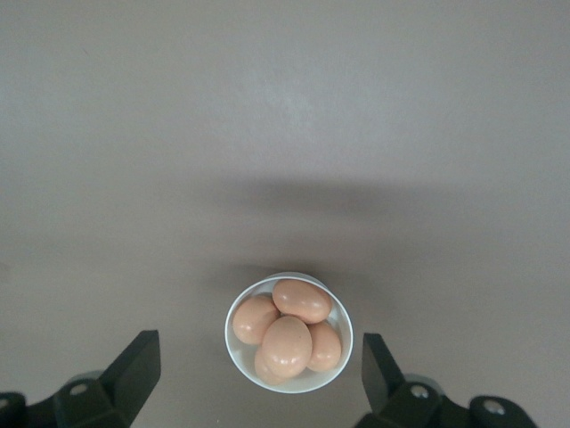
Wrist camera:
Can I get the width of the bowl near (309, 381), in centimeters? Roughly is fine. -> about 12 cm
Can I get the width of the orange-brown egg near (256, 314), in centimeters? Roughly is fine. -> about 5 cm
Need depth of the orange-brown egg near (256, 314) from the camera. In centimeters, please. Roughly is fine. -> about 32 cm
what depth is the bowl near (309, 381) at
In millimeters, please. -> about 330 mm
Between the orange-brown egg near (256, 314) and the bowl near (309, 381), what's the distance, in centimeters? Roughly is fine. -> about 8 cm
